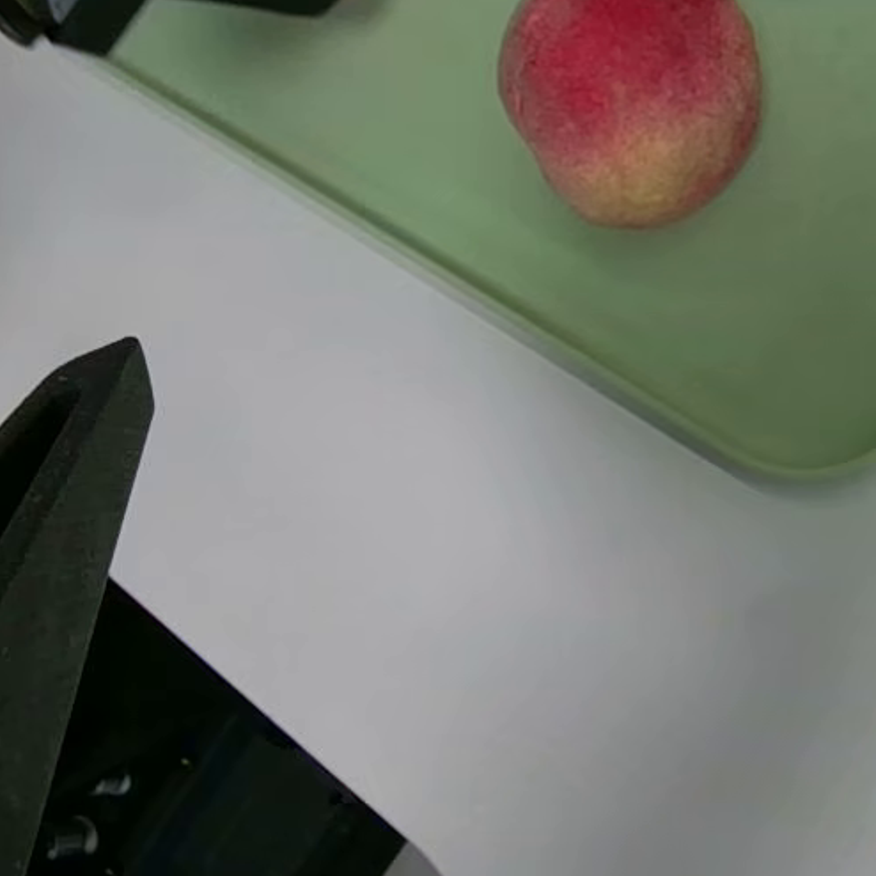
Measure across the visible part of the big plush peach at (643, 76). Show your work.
True span ≈ 6.6 cm
Edges: (529, 145), (744, 16)
Span in the image = √((744 − 529)² + (145 − 16)²) = 251 px
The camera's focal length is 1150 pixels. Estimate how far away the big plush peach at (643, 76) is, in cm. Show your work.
Depth = focal length × true span ÷ span in the image = 1150 × 6.6 ÷ 251 = 30.2 cm
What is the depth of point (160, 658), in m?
0.493
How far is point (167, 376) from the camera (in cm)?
39.4
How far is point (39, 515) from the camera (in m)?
0.094
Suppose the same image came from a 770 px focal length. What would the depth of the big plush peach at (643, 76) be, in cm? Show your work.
Depth = focal length × true span ÷ span in the image = 770 × 6.6 ÷ 251 = 20.2 cm
